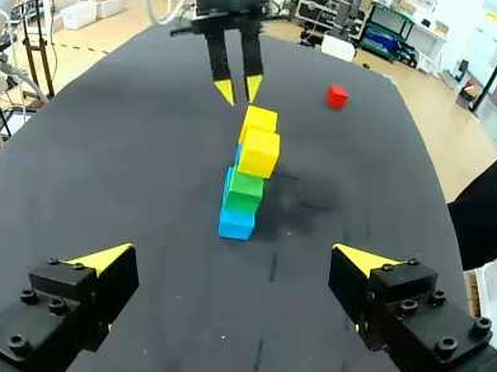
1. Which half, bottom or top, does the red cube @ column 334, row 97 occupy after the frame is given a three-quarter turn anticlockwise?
Bottom.
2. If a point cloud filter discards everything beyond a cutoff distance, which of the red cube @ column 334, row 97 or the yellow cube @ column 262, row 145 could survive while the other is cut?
The yellow cube.
